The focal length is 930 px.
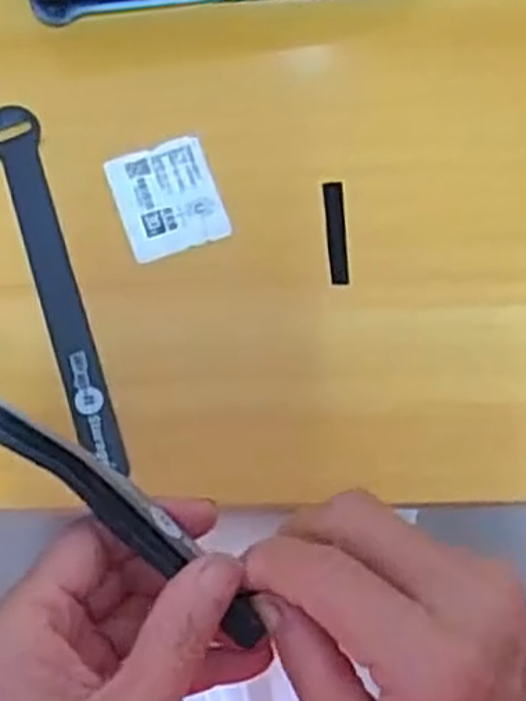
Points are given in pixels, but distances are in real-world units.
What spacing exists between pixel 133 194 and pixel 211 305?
2.76 inches

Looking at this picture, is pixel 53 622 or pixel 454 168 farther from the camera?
pixel 454 168

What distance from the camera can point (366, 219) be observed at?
0.46 m

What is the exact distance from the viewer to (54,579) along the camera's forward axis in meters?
0.26

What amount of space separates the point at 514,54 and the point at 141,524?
14.81 inches

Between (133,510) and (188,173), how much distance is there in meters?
0.24

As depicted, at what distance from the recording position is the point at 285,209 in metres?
0.46

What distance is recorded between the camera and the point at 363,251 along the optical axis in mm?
453

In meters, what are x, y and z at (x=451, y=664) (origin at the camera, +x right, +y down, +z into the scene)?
(0.045, 0.076, 0.221)

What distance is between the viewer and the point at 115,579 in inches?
11.03

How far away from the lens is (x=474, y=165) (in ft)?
1.58

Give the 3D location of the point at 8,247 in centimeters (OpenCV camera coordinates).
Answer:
(-12.4, -5.0, 45.2)

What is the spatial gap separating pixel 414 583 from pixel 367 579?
1.2 centimetres

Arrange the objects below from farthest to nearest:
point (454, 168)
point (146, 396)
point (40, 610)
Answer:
point (454, 168), point (146, 396), point (40, 610)

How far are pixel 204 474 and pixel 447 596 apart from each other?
197 mm

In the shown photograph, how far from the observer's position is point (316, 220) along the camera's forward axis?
460 mm

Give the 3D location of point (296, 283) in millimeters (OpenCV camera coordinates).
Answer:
(16, -32, 450)

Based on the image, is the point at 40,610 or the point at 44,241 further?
the point at 44,241

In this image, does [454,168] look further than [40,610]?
Yes

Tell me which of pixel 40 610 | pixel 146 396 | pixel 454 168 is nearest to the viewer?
pixel 40 610

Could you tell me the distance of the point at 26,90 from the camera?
48.4cm

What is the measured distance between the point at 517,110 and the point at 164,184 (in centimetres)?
19.1

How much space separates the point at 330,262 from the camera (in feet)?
1.48
